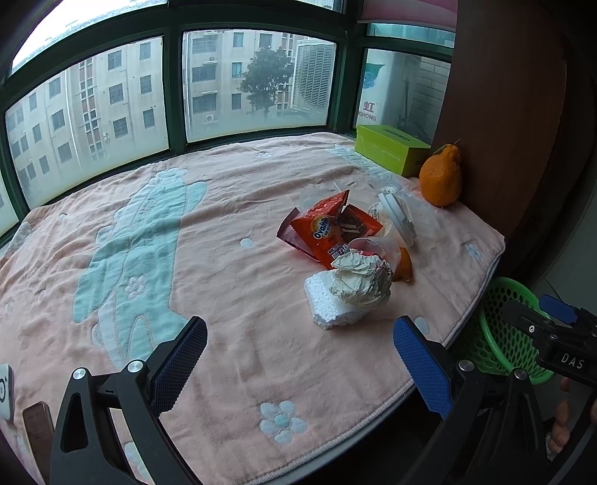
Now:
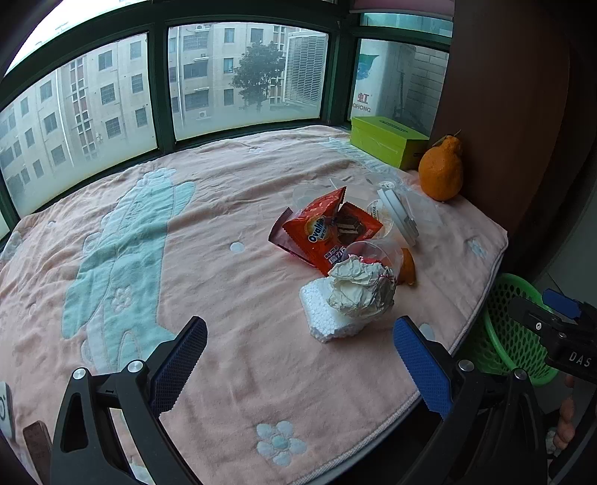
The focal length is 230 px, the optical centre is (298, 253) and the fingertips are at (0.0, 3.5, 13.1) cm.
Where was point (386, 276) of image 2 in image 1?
[383, 267]
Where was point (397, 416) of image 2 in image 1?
[393, 401]
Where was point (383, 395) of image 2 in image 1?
[380, 379]
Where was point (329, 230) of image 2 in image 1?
[332, 228]
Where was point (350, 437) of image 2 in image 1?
[348, 418]
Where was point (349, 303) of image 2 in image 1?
[349, 291]
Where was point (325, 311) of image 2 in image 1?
[327, 300]
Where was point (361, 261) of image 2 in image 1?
[360, 254]
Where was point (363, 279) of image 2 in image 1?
[362, 269]
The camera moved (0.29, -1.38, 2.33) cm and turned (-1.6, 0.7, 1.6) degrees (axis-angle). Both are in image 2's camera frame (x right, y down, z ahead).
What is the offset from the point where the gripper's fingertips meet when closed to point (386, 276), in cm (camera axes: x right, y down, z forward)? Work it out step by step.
Same point in image 1: (383, 267)
Lens distortion: small
With the camera's turn undone = (383, 267) rotated by (1.6, -0.7, -1.6) degrees = (380, 258)
Disparity in y = 258 - 276 = -18 px
Pixels from centre = 258 - 253 = 5 px
Depth = (focal length * move down - pixels from centre * move ahead) / disparity = (230 * (-1.38) - 5 * 2.33) / (-18) = (-317.4 - 11.65) / (-18) = -329.05 / (-18) = 18.3 cm
Right of the camera: about 7.4 cm
Down from the camera: about 1.9 cm
Offset = (right, down, depth) - fingertips = (7.4, 1.9, 18.3) - (0.0, 3.5, 13.1) = (7.4, -1.6, 5.2) cm
Between the fingers? no
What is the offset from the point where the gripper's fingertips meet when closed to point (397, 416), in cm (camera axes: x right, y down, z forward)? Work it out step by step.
Same point in image 1: (393, 401)
Lens distortion: too large to triangulate
Depth: about 15.4 cm
Right of the camera: about 8.9 cm
Down from the camera: about 14.6 cm
Offset = (right, down, depth) - fingertips = (8.9, 14.6, 15.4) - (0.0, 3.5, 13.1) = (8.9, 11.1, 2.3) cm
Between the fingers? no
